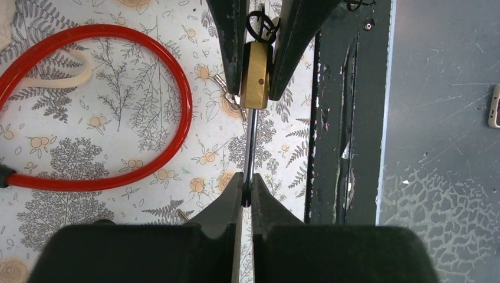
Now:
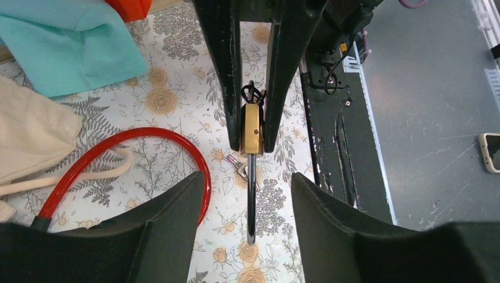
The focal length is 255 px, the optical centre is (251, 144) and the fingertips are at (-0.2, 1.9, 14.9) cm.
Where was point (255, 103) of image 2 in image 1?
[263, 40]
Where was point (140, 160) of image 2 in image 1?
[104, 68]
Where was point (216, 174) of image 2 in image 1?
[199, 97]
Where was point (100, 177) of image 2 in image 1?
[52, 86]
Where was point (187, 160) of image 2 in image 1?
[165, 75]
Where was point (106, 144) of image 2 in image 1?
[56, 42]
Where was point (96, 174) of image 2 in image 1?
[46, 81]
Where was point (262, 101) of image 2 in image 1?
[274, 34]
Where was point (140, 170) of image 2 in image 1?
[105, 81]
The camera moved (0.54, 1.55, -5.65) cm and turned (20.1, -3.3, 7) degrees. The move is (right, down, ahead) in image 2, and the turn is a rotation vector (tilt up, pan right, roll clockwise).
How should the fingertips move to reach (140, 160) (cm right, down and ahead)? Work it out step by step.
Same point in image 1: (104, 68)
Lens distortion: small
Corrected for the turn = (104, 68) rotated by (-20.1, 3.3, -7) degrees = (124, 177)
Parallax in y = 177 − 160 = 17 px
Pixels from centre = 177 − 144 = 33 px
Depth = (focal length × move down − pixels from centre × move ahead) / parallax = (255 × 1.55 − 33 × (-5.65)) / 17 = (395.25 − (-186.45)) / 17 = 581.7 / 17 = 34.2 cm
Right of the camera = (x − centre x) × depth / focal length = (140 − 251) × 34.2 / 255 = -14.9 cm
Down from the camera = (y − centre y) × depth / focal length = (160 − 144) × 34.2 / 255 = 2.1 cm
Offset = (right, down, depth) − fingertips = (-14.9, 2.1, 34.2) − (-0.2, 1.9, 14.9) = (-14.7, 0.2, 19.3) cm
Between the fingers? no
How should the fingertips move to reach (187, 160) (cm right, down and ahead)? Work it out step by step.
Same point in image 1: (165, 75)
Lens distortion: small
Corrected for the turn = (165, 75) rotated by (-20.1, 3.3, -7) degrees = (181, 176)
Parallax in y = 176 − 160 = 16 px
Pixels from centre = 176 − 144 = 32 px
Depth = (focal length × move down − pixels from centre × move ahead) / parallax = (255 × 1.55 − 32 × (-5.65)) / 16 = (395.25 − (-180.8)) / 16 = 576.05 / 16 = 36.0 cm
Right of the camera = (x − centre x) × depth / focal length = (187 − 251) × 36.0 / 255 = -9.0 cm
Down from the camera = (y − centre y) × depth / focal length = (160 − 144) × 36.0 / 255 = 2.3 cm
Offset = (right, down, depth) − fingertips = (-9.0, 2.3, 36.0) − (-0.2, 1.9, 14.9) = (-8.8, 0.4, 21.1) cm
Between the fingers? no
